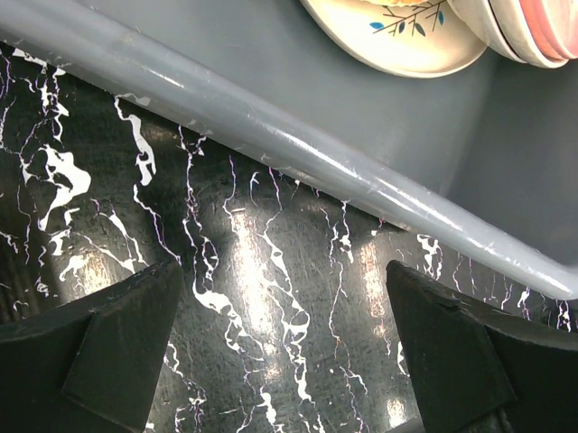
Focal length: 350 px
Input: Along the image's horizontal axis, which side of the jaws does the cream-and-pink plate @ (418, 41) fall on? Return JSON.
Output: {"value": "right"}
Input: Is the large grey plastic bin @ (464, 157) situated within 200mm of the tips of the gripper's fingers, straight-line? Return JSON.
Output: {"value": false}
Input: Vertically in the image, from the large grey plastic bin @ (464, 157) to the cream-and-pink plate @ (418, 41): up or down? Return JSON.
Output: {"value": "up"}
